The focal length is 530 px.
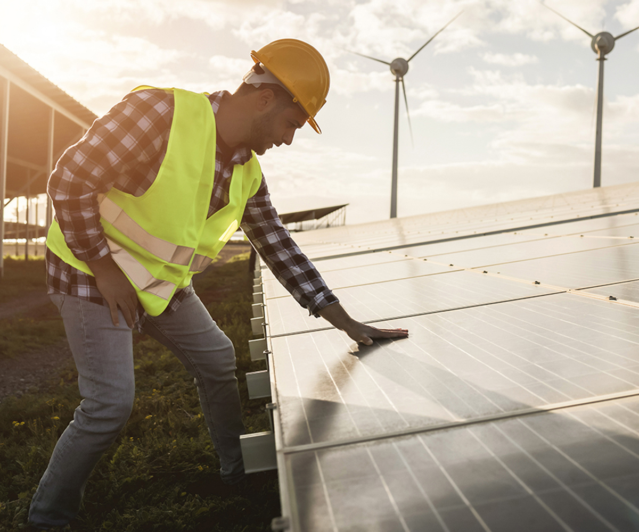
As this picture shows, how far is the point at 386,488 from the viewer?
107cm

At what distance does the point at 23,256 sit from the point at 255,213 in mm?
27305

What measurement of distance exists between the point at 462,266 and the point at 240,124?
2.44 metres

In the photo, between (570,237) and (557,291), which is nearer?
(557,291)

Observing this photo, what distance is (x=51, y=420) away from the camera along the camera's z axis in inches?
172

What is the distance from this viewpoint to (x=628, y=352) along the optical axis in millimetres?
1676

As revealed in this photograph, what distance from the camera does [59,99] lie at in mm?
15773

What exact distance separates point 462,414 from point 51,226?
74.5 inches

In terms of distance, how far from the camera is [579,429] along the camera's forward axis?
3.98ft

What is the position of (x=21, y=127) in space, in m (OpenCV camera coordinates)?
(-9.97, -4.61, 17.55)

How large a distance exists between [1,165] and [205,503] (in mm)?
13683

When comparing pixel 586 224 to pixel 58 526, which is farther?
pixel 586 224

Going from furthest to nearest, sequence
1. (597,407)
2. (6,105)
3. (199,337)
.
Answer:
(6,105), (199,337), (597,407)

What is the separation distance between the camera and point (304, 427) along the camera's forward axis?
1374 millimetres

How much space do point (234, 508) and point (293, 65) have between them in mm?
2280

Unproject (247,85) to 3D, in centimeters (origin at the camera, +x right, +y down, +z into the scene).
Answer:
(-32, -81, 237)

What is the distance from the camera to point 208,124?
7.39 feet

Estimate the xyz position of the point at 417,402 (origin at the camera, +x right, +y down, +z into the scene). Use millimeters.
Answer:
(270, 378, 1450)

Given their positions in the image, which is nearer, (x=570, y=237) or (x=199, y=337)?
(x=199, y=337)

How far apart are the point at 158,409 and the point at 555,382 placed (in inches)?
146

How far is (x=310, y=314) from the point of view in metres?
2.65

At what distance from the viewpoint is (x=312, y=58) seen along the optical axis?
2426 millimetres

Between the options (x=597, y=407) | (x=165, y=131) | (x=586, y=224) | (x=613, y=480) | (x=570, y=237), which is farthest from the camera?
(x=586, y=224)
